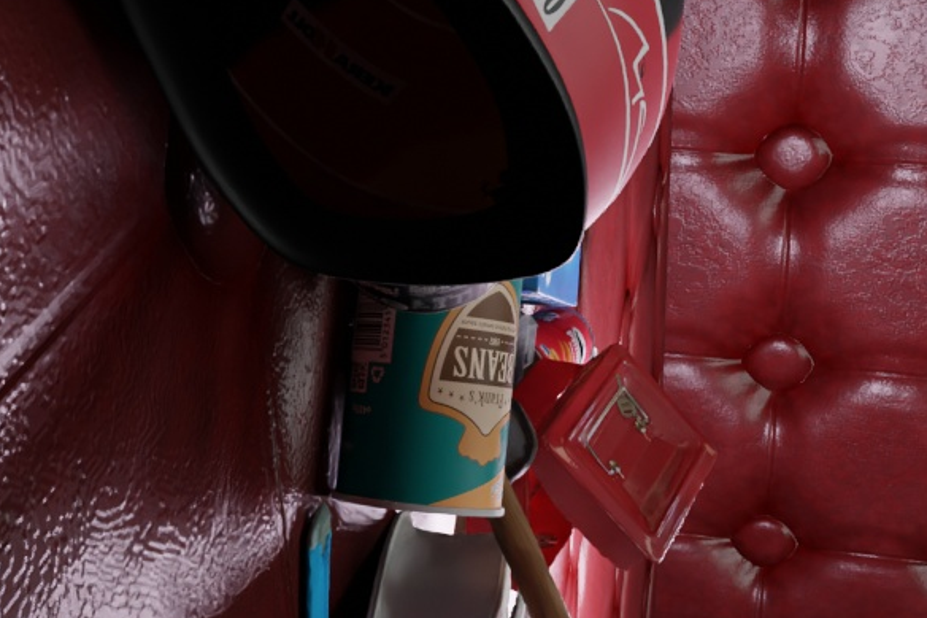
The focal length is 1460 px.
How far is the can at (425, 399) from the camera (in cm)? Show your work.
Opposite edges: (476, 285), (476, 517)
True size: about 13.4 cm
Apparent size = 517 - 285 = 232 px
Depth = focal length * true size / apparent size = 1460 * 13.4 / 232 = 84.3 cm
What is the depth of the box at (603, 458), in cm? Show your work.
Opposite edges: (533, 366), (676, 537)
True size: about 16.7 cm
Apparent size = sqrt((676 - 533)^2 + (537 - 366)^2) = 223 px
Depth = focal length * true size / apparent size = 1460 * 16.7 / 223 = 109.3 cm
